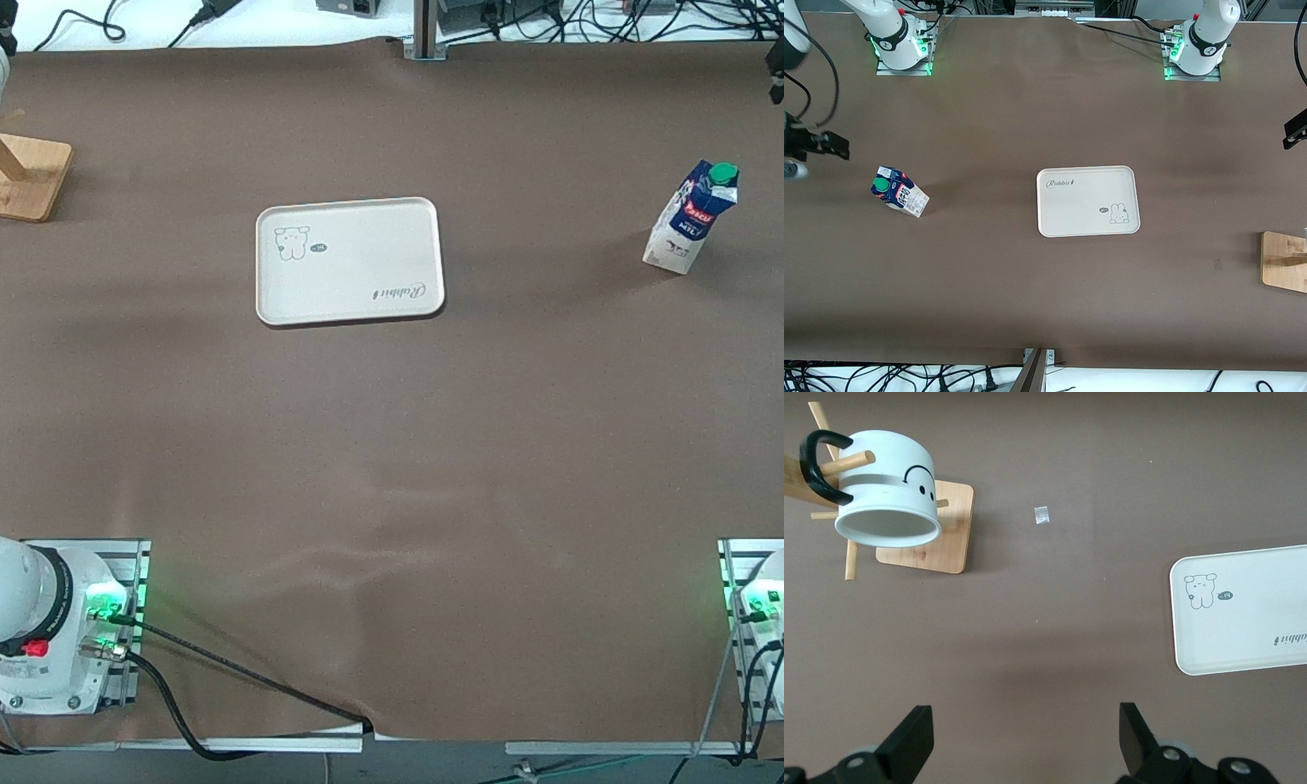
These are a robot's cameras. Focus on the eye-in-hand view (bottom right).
1. how far ahead of the gripper tips is the cup near column 897, row 483 along its axis
[centimetres] Digits only.
13.5
2. how far ahead of the gripper tips is the wooden stand near column 853, row 463 along its axis
[centimetres] Digits only.
9.3
3. To aim straight at the cup near column 897, row 483, how far up or down in the gripper's frame should the gripper travel? [centimetres] Digits only. Positive means up.
14.9
